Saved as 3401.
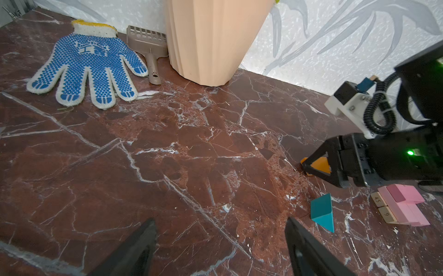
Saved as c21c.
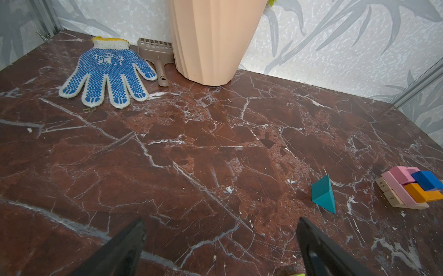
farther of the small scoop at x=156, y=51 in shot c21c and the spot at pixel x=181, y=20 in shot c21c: small scoop at x=156, y=51 in shot c21c
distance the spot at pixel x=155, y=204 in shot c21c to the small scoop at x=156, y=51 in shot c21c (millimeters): 330
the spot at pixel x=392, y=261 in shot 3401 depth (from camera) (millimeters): 244
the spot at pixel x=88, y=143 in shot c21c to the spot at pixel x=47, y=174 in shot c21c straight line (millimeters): 51
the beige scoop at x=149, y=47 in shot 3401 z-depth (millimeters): 332
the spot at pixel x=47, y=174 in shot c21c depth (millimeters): 183
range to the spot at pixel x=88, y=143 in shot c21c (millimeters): 217
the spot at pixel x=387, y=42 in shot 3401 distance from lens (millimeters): 474
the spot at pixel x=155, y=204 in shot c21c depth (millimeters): 192
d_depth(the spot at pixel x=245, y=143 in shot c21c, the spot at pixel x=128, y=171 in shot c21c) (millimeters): 84
